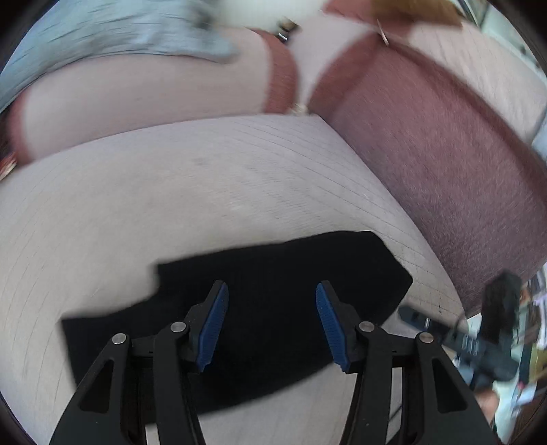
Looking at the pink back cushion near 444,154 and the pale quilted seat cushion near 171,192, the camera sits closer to the pale quilted seat cushion.
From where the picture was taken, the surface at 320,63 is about 0.426 meters away.
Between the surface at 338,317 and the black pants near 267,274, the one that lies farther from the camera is the black pants near 267,274.
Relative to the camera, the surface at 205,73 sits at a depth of 0.338 meters.
